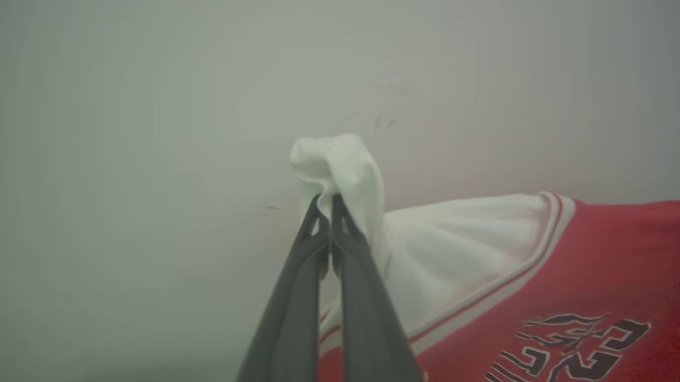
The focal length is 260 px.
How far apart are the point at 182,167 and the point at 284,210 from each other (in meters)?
0.109

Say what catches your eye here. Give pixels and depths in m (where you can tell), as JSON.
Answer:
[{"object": "pale wall", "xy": [133, 105], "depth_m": 0.232}, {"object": "garment", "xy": [610, 254]}]

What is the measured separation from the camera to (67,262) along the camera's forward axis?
0.965ft

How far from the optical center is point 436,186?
271 millimetres

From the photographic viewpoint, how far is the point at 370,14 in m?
0.212

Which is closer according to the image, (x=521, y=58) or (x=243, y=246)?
(x=521, y=58)

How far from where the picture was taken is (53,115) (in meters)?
0.232

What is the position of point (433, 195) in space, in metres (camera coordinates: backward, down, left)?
(-0.275, 0.014, -0.101)

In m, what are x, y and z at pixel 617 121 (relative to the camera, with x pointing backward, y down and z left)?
(-0.249, -0.062, -0.286)

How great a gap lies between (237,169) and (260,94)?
7.7 cm

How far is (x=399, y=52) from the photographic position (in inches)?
8.77

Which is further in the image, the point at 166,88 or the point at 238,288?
the point at 238,288

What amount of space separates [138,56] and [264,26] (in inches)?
4.48

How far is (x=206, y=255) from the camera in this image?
0.295 meters

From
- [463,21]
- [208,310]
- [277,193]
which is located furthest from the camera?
[208,310]

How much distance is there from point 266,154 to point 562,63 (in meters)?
0.291

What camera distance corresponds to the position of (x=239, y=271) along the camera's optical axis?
0.304 meters

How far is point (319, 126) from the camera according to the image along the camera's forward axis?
24.5 centimetres
